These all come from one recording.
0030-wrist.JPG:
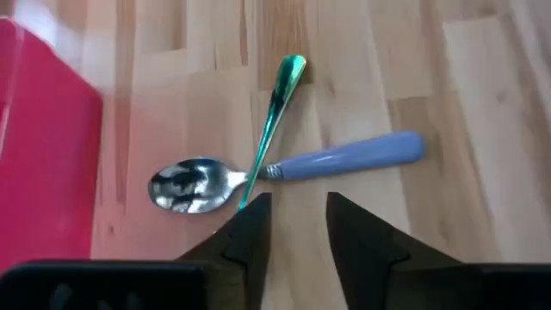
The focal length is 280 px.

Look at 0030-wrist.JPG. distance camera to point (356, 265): 7.7 centimeters
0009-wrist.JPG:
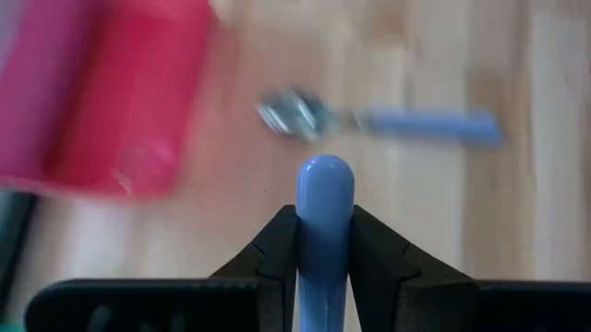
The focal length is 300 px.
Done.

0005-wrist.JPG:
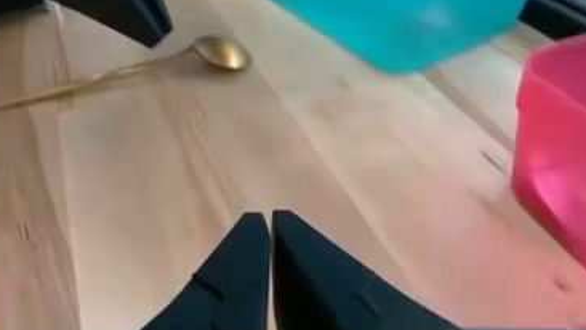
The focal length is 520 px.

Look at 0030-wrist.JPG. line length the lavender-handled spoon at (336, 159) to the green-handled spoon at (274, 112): 5.0 centimeters
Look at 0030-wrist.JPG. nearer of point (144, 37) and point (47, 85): Point (47, 85)
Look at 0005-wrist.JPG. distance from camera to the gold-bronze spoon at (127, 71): 34.8 centimeters
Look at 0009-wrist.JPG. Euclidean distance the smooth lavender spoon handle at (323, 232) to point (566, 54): 23.9 centimeters
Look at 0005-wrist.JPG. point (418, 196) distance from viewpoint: 26.4 centimeters
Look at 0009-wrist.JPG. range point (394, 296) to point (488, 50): 22.5 centimeters
